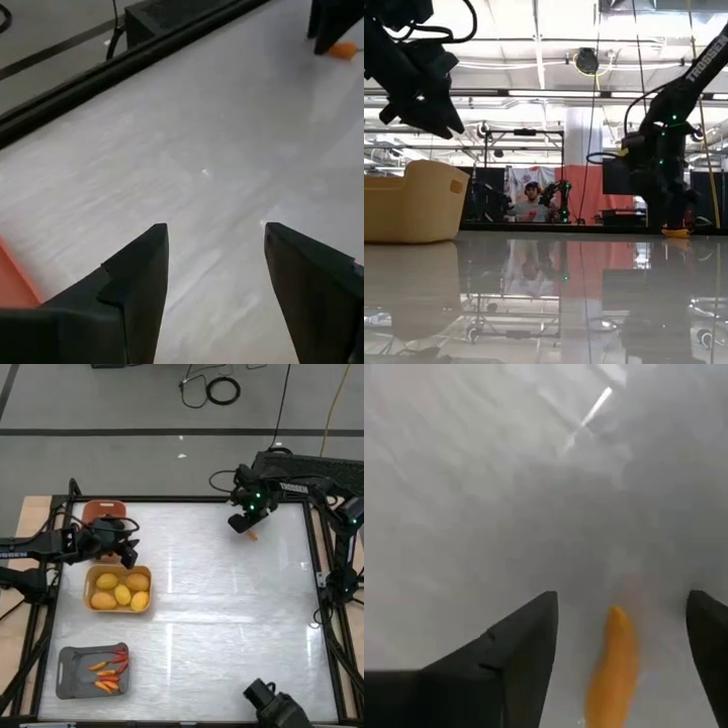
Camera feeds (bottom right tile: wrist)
What is the vertical displacement of the stick at (x=614, y=665) from the gripper axis in the gripper's own frame?
Options: 2.2 centimetres down | 2.2 centimetres up

2.2 centimetres down

what's the side-to-side gap from the fingers to the stick at (x=614, y=665)

0.3 centimetres left

